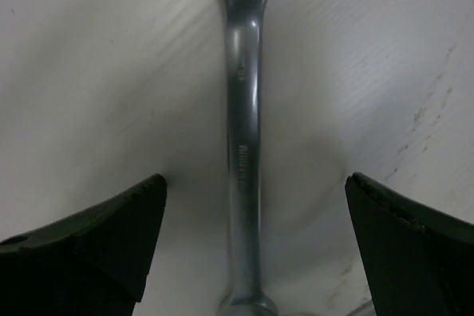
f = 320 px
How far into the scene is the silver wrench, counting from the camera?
17.0 centimeters

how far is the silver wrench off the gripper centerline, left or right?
left by 0.5 centimeters

